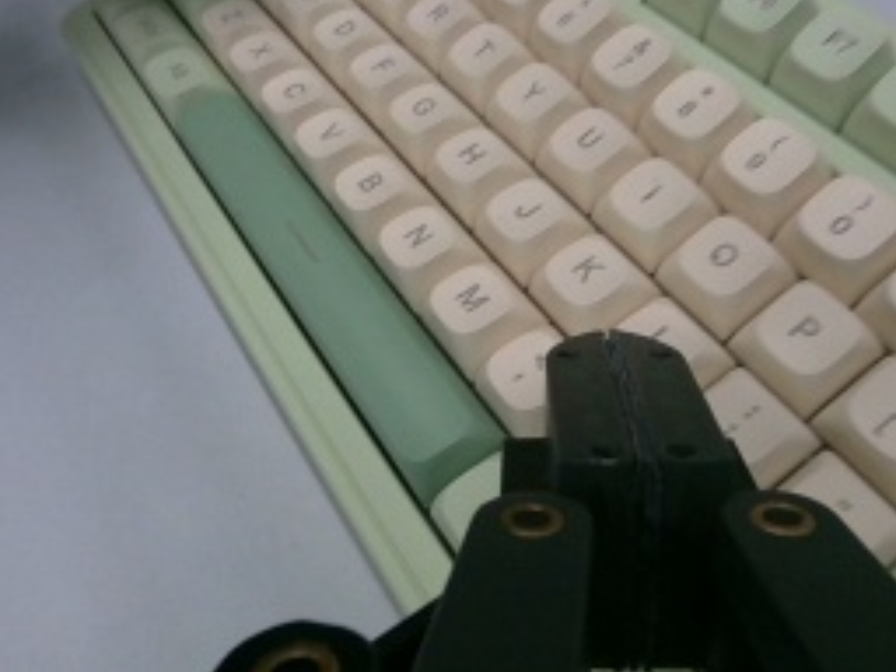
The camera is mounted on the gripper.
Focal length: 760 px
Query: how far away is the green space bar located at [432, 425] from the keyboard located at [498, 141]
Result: 6.2 centimetres
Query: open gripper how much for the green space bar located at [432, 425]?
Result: 1.7 centimetres
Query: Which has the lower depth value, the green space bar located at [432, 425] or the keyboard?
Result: The green space bar
